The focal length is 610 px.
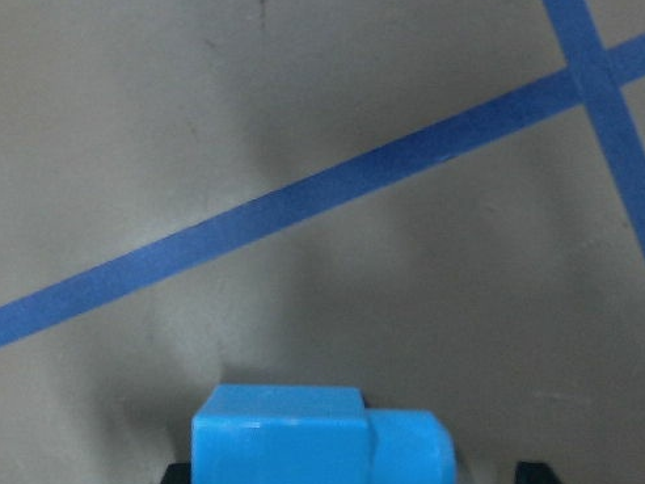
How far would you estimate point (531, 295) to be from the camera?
158 mm

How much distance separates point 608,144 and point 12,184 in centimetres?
15.5

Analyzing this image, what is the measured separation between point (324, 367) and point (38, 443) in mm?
79

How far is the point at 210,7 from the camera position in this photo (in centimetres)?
15.9

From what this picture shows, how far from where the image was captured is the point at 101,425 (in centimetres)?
16.0

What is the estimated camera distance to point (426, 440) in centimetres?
13.2

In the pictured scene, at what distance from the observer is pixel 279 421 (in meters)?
0.128

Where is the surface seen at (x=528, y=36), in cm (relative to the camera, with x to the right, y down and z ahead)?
(5.3, -5.2, 15.8)

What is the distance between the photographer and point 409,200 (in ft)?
0.519

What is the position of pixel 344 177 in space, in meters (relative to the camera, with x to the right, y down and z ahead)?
(0.006, -0.017, 0.158)

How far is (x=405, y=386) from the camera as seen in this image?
15.8 cm

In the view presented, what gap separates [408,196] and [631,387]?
0.250 ft

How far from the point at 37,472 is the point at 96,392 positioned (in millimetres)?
27

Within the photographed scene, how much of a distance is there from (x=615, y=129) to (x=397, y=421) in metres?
0.093

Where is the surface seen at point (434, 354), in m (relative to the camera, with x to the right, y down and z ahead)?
(0.029, 0.029, 0.158)

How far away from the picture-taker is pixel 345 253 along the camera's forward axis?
0.158 m

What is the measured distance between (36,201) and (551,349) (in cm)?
14.0

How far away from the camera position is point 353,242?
158 millimetres
